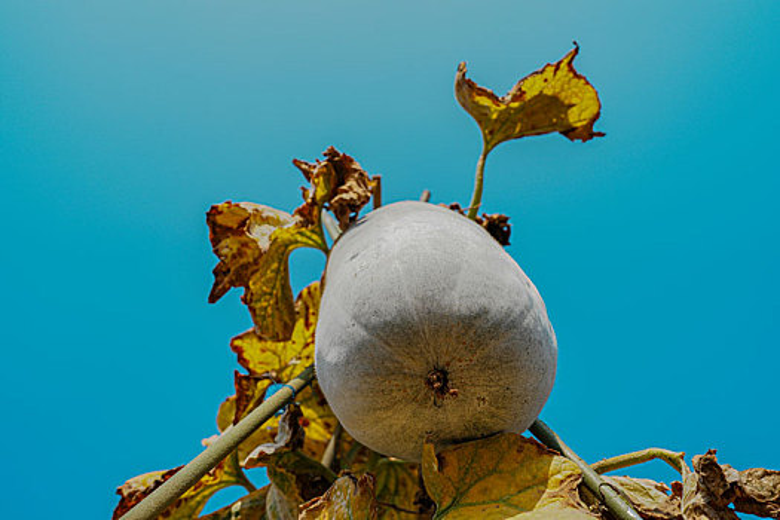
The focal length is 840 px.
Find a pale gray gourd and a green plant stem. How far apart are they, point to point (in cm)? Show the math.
Pale gray gourd: pixel (428, 332), depth ≈ 64.5 cm
Green plant stem: pixel (639, 459), depth ≈ 76.6 cm
Offset across the image ≈ 23.4 cm
Depth offset = 76.6 - 64.5 = 12.1 cm
Distance = √(offset across the image² + depth offset²) = √(23.4² + 12.1²) = 26.3 cm
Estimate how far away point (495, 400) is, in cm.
65.8
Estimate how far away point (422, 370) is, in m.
0.648
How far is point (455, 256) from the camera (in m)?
0.681
